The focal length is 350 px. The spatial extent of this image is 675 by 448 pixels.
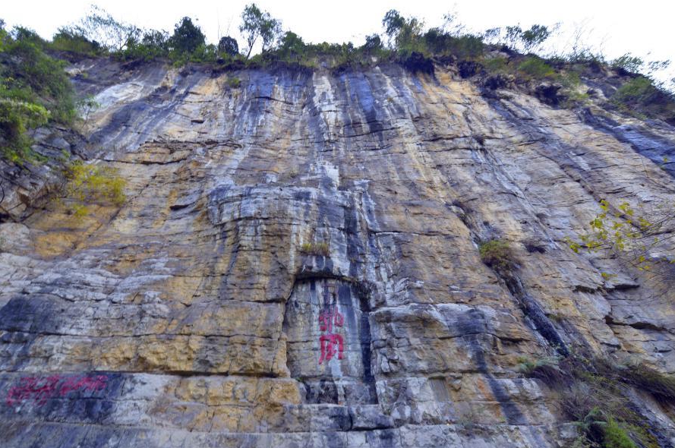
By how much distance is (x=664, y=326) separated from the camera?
847 cm

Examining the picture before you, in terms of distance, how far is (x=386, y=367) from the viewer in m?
7.20

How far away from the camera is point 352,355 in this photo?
25.0 feet

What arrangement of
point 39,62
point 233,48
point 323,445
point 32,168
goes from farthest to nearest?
1. point 233,48
2. point 39,62
3. point 32,168
4. point 323,445

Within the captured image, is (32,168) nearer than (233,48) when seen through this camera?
Yes

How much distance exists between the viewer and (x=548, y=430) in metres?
6.35

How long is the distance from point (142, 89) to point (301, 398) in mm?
15554

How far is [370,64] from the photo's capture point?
1787 centimetres

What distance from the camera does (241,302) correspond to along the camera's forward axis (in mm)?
7777

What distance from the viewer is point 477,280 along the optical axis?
8.79 m

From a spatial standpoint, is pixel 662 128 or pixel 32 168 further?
pixel 662 128

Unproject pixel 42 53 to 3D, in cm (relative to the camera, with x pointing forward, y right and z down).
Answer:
(1313, -1109, -640)

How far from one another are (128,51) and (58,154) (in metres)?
9.57

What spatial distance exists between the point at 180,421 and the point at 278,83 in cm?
1510

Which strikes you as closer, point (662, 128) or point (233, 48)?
point (662, 128)

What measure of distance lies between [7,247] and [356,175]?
970 cm

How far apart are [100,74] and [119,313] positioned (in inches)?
563

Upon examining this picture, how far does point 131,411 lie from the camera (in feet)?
20.2

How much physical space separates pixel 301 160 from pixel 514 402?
961cm

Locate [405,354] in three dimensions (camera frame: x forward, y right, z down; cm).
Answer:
(727, 140, 271)

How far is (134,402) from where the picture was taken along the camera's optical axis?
6.28 meters

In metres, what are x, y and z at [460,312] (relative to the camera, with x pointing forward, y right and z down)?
(7.82, 2.75, 1.98)

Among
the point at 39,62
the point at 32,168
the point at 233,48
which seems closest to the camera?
the point at 32,168
